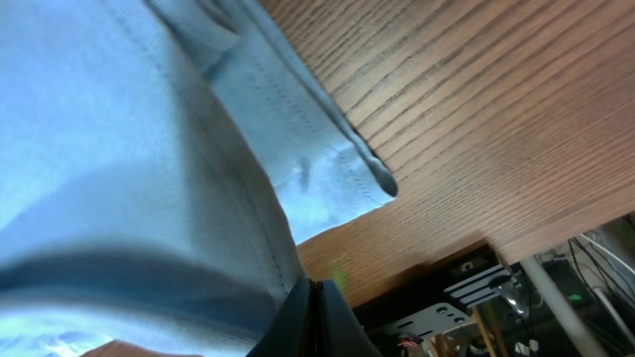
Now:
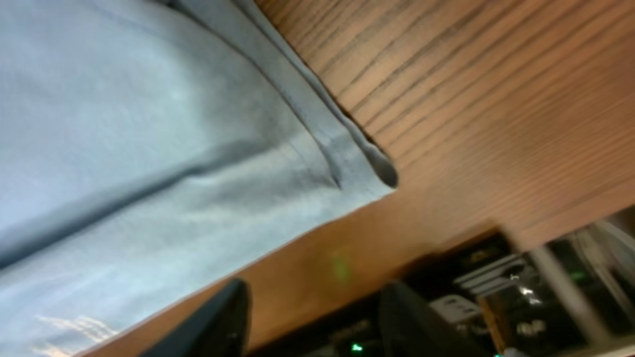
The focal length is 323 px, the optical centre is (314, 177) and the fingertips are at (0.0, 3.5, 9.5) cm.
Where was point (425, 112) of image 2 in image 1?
[415, 134]
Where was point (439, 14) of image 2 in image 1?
[425, 54]
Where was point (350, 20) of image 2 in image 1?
[352, 57]
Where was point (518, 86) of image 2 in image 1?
[495, 114]
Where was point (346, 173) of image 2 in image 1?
[351, 181]
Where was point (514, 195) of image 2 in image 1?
[498, 210]
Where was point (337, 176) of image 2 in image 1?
[342, 184]
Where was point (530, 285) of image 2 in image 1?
[513, 295]
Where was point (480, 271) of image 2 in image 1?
[468, 280]
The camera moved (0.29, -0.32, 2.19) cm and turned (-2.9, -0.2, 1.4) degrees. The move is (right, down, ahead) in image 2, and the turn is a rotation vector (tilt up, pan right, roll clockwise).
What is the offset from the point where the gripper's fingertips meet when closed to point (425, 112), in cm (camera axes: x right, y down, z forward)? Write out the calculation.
Match in image 1: (415, 134)
Lens distortion: small
With the camera's turn undone = (415, 134) rotated by (2.9, 0.2, -1.4) degrees = (416, 115)
Disparity in x = 416 − 425 = -9 px, too small to triangulate
Depth by eye ≈ 14.8 cm
Right of the camera = (x − centre x) × depth ÷ focal length = (425 − 314) × 14.8 ÷ 323 = 5.1 cm
Down from the camera = (y − centre y) × depth ÷ focal length = (112 − 177) × 14.8 ÷ 323 = -3.0 cm
From the fingertips = (right, down, depth) − fingertips = (5.1, -3.0, 14.8) − (0.0, 3.5, 9.5) = (5.1, -6.5, 5.3) cm
Between the fingers? no
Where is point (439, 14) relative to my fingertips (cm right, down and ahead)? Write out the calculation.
Match in image 1: (425, 54)
Lens distortion: small
With the camera's turn undone = (425, 54) rotated by (2.9, 0.2, -1.4) degrees = (425, 32)
Disparity in y = 32 − 14 = 18 px
Pixels from centre = 32 − 177 = -145 px
Depth = (focal length × move down − pixels from centre × move ahead) ÷ disparity = (323 × (-0.32) − (-145) × 2.19) ÷ 18 = (-103.36 − (-317.55)) ÷ 18 = 214.19 ÷ 18 = 11.9 cm
Right of the camera = (x − centre x) × depth ÷ focal length = (439 − 314) × 11.9 ÷ 323 = 4.6 cm
Down from the camera = (y − centre y) × depth ÷ focal length = (14 − 177) × 11.9 ÷ 323 = -6.0 cm
From the fingertips = (right, down, depth) − fingertips = (4.6, -6.0, 11.9) − (0.0, 3.5, 9.5) = (4.6, -9.5, 2.4) cm
Between the fingers? no
